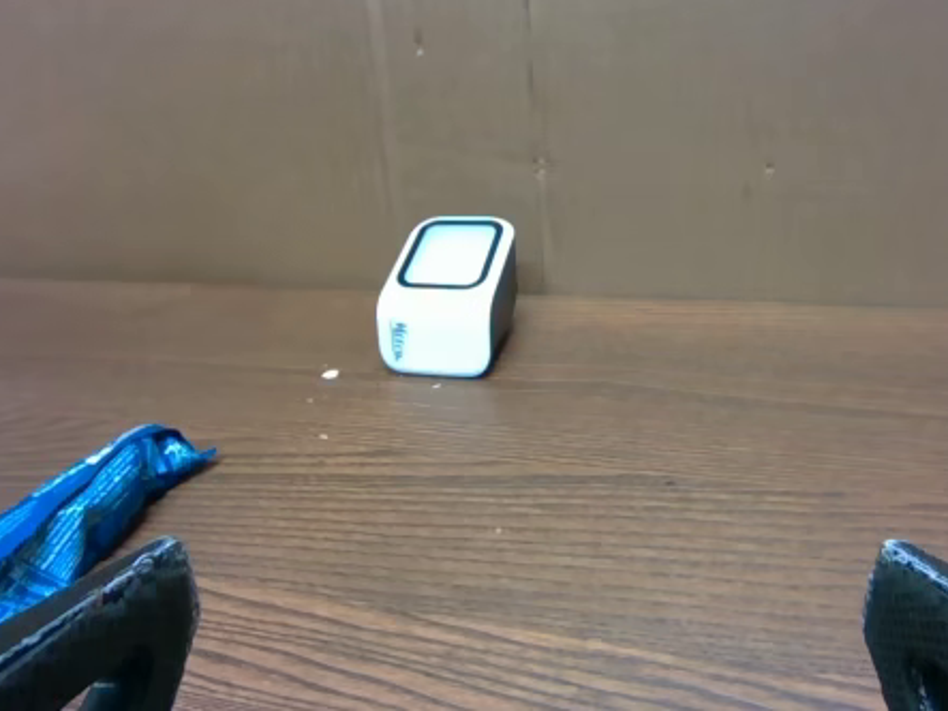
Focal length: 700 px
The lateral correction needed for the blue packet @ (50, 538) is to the left.
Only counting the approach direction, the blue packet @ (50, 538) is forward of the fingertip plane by 19 cm.
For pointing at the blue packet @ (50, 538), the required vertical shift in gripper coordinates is down.
